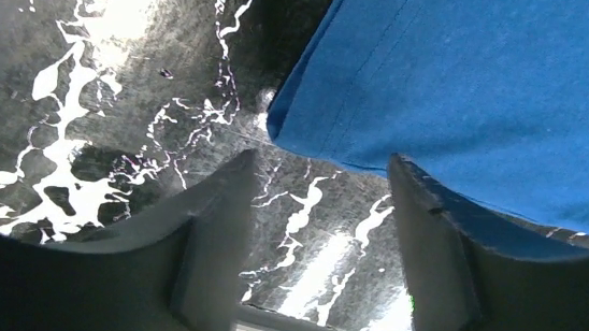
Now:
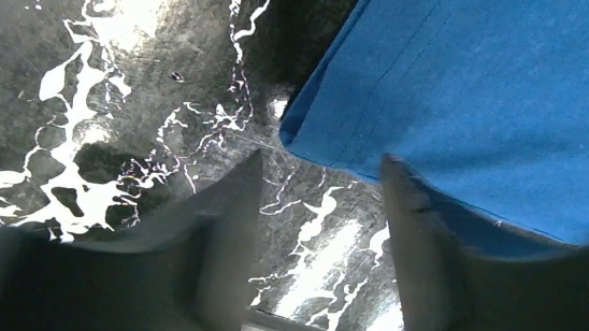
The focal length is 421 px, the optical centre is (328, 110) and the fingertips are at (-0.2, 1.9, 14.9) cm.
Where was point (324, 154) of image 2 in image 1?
[308, 145]
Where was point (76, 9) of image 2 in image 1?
[69, 10]
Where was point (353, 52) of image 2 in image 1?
[332, 45]
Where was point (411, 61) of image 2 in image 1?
[386, 53]
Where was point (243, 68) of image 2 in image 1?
[229, 63]
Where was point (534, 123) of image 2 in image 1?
[504, 109]
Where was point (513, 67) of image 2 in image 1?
[481, 56]
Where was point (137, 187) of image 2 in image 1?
[128, 184]
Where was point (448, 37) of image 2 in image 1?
[420, 28]
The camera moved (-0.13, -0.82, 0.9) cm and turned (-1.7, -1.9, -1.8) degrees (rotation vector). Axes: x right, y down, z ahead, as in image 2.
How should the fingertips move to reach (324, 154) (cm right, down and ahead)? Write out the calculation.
In image 1: (308, 145)
Lens distortion: small
With the camera's turn undone = (308, 145) rotated by (1.7, 1.9, 1.8) degrees = (321, 132)
Shift in y = 132 - 154 = -22 px
Pixels from centre = 132 - 110 = 22 px
Depth = (focal length × move down - pixels from centre × move ahead) / shift = (421 × (-0.82) - 22 × 0.9) / (-22) = (-345.22 - 19.8) / (-22) = -365.02 / (-22) = 16.6 cm
Right of the camera = (x - centre x) × depth / focal length = (324 - 328) × 16.6 / 421 = -0.2 cm
Down from the camera = (y - centre y) × depth / focal length = (154 - 110) × 16.6 / 421 = 1.7 cm
Offset = (right, down, depth) - fingertips = (-0.2, 1.7, 16.6) - (-0.2, 1.9, 14.9) = (0.0, -0.2, 1.7) cm
Would closing now pinch that exact spot? maybe
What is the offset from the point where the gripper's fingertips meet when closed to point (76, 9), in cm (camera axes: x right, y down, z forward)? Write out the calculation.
In image 1: (69, 10)
Lens distortion: small
With the camera's turn undone = (69, 10) rotated by (1.7, 1.9, 1.8) degrees = (89, -9)
Shift in y = -9 - 9 = -18 px
Pixels from centre = -9 - 110 = -119 px
Depth = (focal length × move down - pixels from centre × move ahead) / shift = (421 × (-0.82) - (-119) × 0.9) / (-18) = (-345.22 - (-107.1)) / (-18) = -238.12 / (-18) = 13.2 cm
Right of the camera = (x - centre x) × depth / focal length = (76 - 328) × 13.2 / 421 = -7.9 cm
Down from the camera = (y - centre y) × depth / focal length = (9 - 110) × 13.2 / 421 = -3.2 cm
Offset = (right, down, depth) - fingertips = (-7.9, -3.2, 13.2) - (-0.2, 1.9, 14.9) = (-7.7, -5.1, -1.7) cm
Would closing now pinch that exact spot? no
